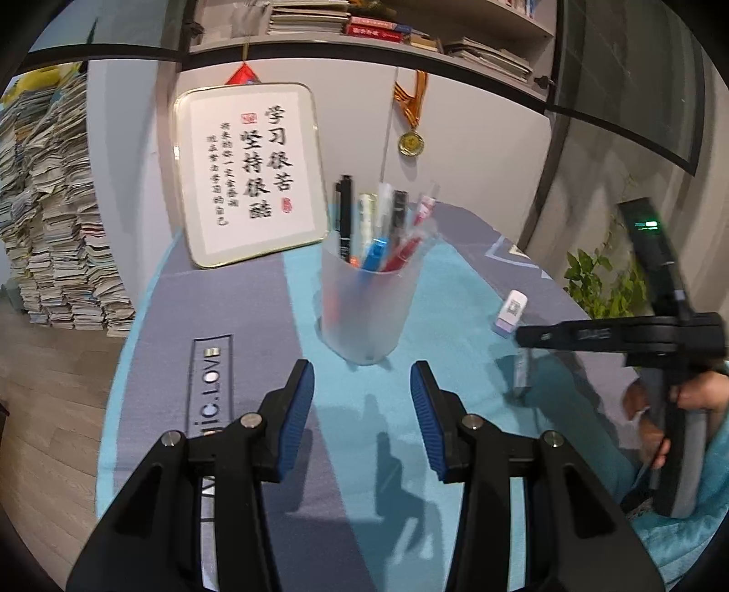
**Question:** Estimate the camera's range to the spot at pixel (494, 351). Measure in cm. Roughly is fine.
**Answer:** 26 cm

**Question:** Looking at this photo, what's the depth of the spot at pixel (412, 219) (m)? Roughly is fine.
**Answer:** 0.20 m

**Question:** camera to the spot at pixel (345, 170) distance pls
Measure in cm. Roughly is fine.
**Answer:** 63 cm

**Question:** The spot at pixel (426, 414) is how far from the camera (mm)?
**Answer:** 90 mm

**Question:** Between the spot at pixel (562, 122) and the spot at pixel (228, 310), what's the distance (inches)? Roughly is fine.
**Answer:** 40 in

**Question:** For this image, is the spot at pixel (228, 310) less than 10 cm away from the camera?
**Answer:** no

